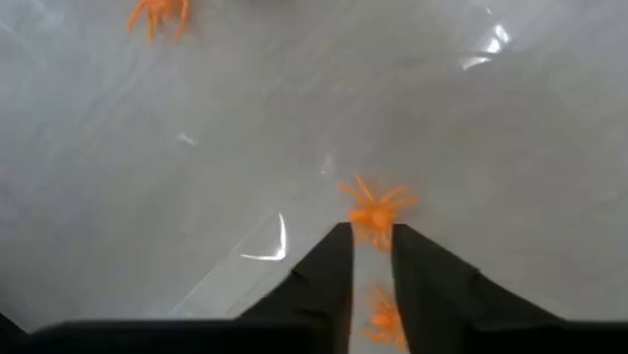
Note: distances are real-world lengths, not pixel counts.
Judging from the image, how far is the spot at pixel (392, 196) from the spot at pixel (14, 4)?

15.9 centimeters

Give the depth of the spot at pixel (14, 4) relative to the camera.

14.9 centimeters

Please compare the spot at pixel (121, 289) and the spot at pixel (98, 115) and say which is nearer to the camera.

the spot at pixel (98, 115)

